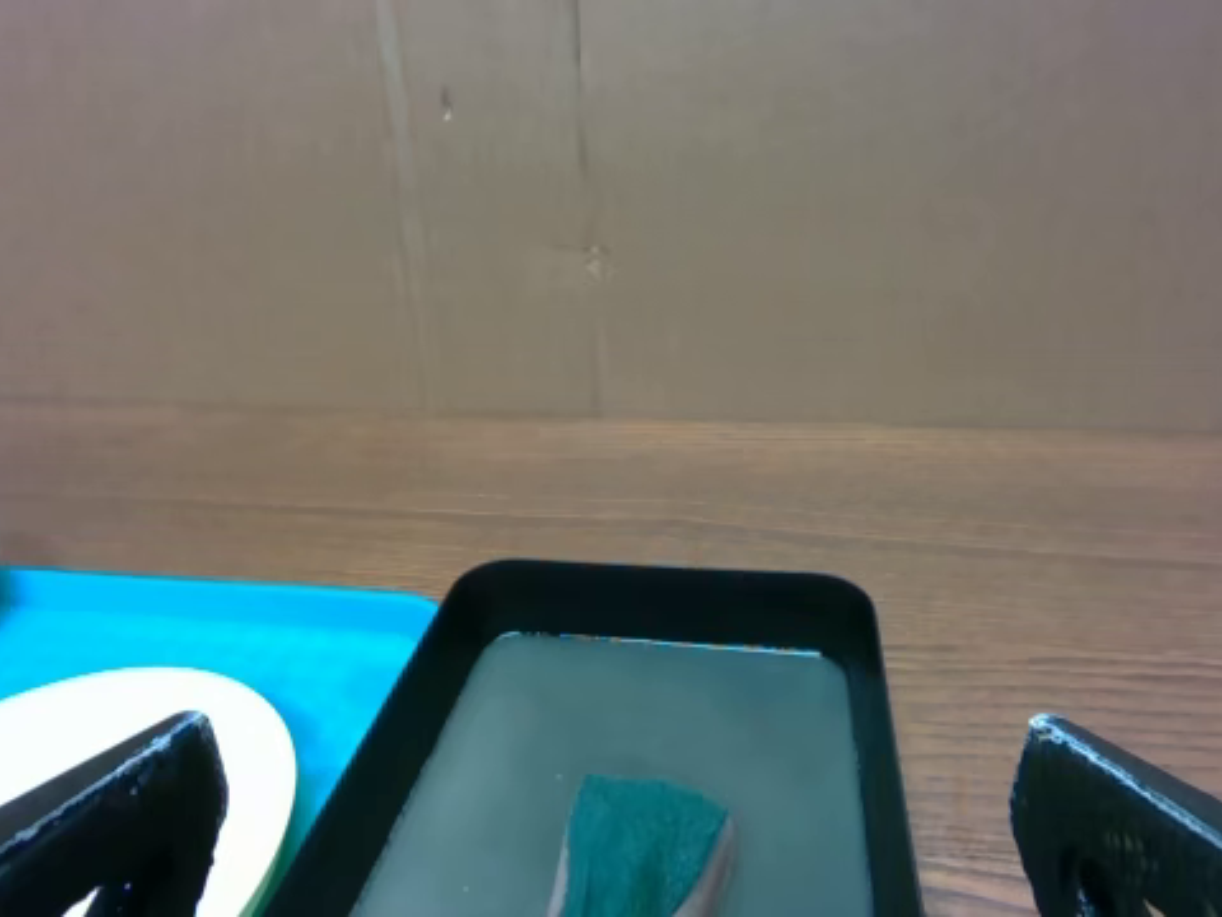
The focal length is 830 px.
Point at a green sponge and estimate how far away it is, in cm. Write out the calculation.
Pixel: (647, 854)
Edges: (566, 845), (731, 858)
Apparent size = sqrt((731 - 566)^2 + (858 - 845)^2) = 166 px
Physical size: about 5.3 cm
Distance = focal length * physical size / apparent size = 830 * 5.3 / 166 = 26.5 cm
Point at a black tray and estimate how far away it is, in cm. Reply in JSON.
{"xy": [515, 597], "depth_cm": 39.3}
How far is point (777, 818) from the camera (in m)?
0.299
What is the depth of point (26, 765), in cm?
33.1
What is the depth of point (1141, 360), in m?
0.556
